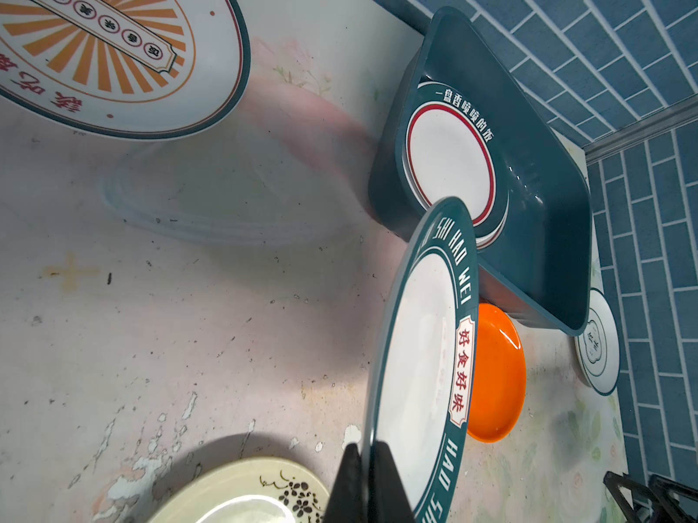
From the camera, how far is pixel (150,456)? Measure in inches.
Relative to the camera, pixel (150,456) sits at a depth of 7.3 in.
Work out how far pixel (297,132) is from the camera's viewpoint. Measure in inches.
Pixel (297,132) has a depth from the camera of 11.3 in.
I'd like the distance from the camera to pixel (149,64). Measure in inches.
The camera's distance to pixel (149,64) comes out to 9.3 in.
